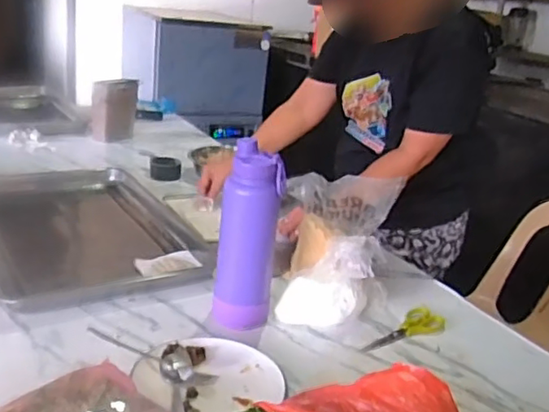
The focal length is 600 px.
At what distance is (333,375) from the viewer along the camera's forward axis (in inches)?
34.94

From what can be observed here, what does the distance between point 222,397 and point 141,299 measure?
310 mm

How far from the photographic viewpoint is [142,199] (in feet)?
4.833

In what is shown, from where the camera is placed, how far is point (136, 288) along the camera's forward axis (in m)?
1.072

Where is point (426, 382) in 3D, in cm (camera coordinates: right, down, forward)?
(17.0, 19.7, 67.9)

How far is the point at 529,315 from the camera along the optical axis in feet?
5.396

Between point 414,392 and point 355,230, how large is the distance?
18.94 inches

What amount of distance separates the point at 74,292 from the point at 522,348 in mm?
781

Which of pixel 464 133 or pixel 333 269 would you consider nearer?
pixel 333 269

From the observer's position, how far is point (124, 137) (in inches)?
79.07

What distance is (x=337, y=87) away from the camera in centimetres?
144.9

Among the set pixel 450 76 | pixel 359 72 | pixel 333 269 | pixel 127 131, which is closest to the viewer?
pixel 333 269

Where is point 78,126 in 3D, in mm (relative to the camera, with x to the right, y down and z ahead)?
(-711, -287, 2175)

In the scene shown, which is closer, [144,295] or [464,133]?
[144,295]

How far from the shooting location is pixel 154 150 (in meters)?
1.934

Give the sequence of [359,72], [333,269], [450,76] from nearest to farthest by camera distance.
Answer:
[333,269] < [450,76] < [359,72]

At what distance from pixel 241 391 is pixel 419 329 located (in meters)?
0.378

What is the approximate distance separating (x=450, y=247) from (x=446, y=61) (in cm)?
42.9

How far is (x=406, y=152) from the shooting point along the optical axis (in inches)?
48.08

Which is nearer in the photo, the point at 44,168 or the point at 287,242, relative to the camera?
the point at 287,242

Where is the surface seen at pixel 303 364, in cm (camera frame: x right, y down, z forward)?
(4.4, 24.1, 91.8)

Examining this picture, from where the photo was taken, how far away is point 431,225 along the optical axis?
4.462 ft

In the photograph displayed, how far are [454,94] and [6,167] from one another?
1218 millimetres
